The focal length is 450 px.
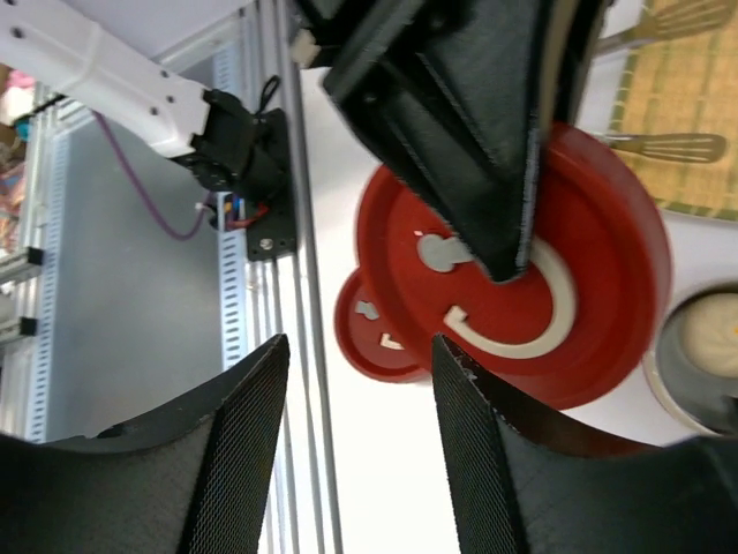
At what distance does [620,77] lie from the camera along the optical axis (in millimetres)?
406

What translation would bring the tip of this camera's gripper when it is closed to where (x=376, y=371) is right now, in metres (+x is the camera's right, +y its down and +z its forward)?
(0.010, 0.058, 0.245)

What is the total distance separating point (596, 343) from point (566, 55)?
9.3 cm

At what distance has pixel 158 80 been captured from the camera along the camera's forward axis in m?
0.39

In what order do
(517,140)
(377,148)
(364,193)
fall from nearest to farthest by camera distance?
(517,140)
(377,148)
(364,193)

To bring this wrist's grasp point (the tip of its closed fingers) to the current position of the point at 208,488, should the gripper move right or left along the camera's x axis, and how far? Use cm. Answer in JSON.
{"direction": "left", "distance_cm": 2.2}

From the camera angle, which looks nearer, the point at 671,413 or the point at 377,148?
the point at 377,148

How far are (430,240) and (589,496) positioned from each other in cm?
12.9

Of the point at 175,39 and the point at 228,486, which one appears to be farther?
the point at 175,39

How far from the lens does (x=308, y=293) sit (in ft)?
1.69

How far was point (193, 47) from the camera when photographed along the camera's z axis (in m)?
0.70

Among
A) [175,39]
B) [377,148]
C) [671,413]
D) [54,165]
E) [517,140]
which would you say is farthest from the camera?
[54,165]

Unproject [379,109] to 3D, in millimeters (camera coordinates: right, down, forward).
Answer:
(3, -54, 143)

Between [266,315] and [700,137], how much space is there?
0.46m

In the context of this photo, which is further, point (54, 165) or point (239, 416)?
point (54, 165)

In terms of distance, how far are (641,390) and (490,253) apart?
0.956 feet

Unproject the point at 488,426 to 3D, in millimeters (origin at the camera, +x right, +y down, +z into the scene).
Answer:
(22, 26, 82)

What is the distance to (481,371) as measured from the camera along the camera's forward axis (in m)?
0.11

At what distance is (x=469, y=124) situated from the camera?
13.2cm

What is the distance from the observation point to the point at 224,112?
44.3 centimetres

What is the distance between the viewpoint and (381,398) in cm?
45.0

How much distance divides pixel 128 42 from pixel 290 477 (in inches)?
26.74

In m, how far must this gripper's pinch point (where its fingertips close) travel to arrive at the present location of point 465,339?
0.06

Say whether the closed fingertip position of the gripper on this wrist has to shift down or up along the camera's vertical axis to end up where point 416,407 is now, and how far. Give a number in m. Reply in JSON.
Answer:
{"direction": "down", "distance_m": 0.101}

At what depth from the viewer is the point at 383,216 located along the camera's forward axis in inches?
7.46

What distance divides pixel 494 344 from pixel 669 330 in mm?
252

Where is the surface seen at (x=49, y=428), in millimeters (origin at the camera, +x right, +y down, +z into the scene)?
(-469, 216, 655)
